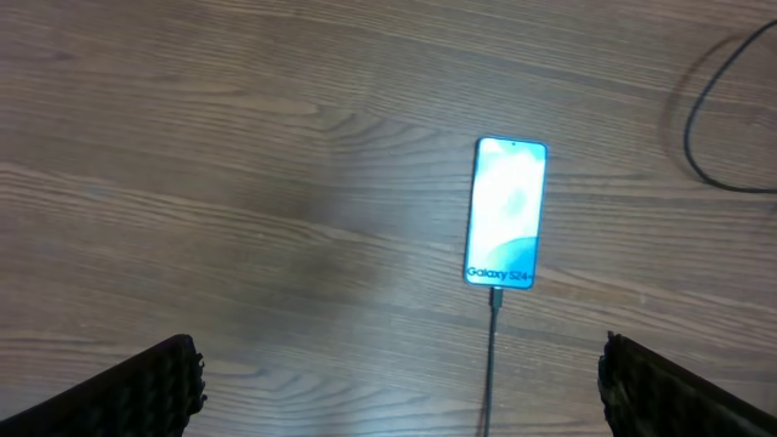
the phone estimated length: 0.16 meters
the phone width, estimated: 0.08 meters
